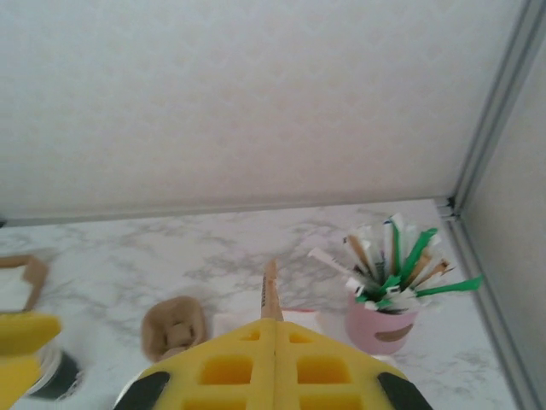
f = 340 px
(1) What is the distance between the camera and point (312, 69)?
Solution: Its depth is about 0.564 m.
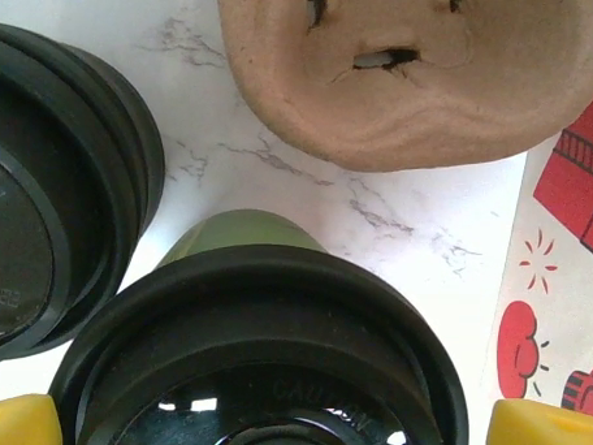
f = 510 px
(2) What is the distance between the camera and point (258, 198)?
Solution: Its depth is about 0.203 m.
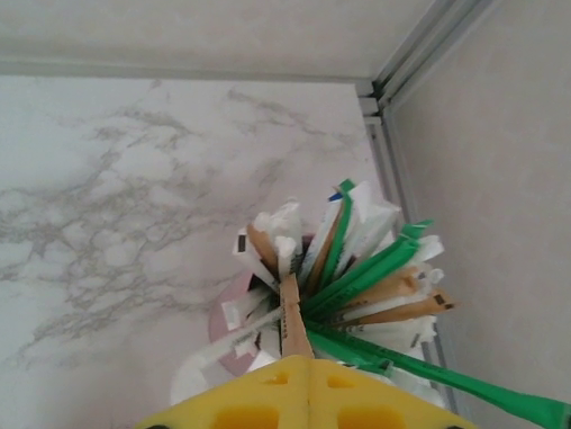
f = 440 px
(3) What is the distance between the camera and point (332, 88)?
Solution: Its depth is about 0.571 m.
